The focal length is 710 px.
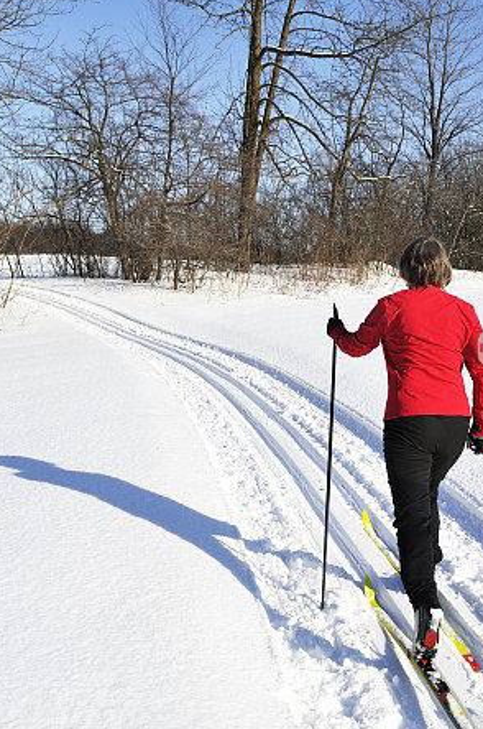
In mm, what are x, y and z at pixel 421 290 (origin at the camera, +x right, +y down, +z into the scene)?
(762, -315, 2936)

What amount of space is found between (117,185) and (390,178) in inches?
296

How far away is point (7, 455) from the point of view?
5271mm

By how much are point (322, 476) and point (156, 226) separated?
1373 cm

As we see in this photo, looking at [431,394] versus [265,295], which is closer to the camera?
[431,394]

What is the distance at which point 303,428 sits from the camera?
5860 millimetres

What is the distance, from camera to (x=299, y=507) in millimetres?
4313

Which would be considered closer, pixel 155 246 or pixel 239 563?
pixel 239 563

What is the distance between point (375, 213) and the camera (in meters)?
18.3

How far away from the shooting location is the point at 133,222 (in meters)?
18.3

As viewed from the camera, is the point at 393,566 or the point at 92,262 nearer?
the point at 393,566

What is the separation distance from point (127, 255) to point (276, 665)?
1754cm

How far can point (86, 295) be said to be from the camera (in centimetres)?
1756

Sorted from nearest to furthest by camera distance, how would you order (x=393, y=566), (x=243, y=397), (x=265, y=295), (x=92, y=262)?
(x=393, y=566) → (x=243, y=397) → (x=265, y=295) → (x=92, y=262)

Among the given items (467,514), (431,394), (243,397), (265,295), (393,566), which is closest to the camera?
(431,394)

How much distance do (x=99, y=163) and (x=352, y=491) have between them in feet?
59.8

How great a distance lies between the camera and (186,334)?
1133cm

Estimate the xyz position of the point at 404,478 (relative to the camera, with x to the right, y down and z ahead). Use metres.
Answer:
(0.68, 0.47, 2.89)

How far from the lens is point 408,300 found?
2.90 m

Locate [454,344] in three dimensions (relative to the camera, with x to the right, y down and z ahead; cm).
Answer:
(89, -8, 288)

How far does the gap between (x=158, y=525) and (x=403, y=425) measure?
173 cm

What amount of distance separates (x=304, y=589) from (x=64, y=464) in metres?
2.31

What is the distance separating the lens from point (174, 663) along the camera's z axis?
2719mm
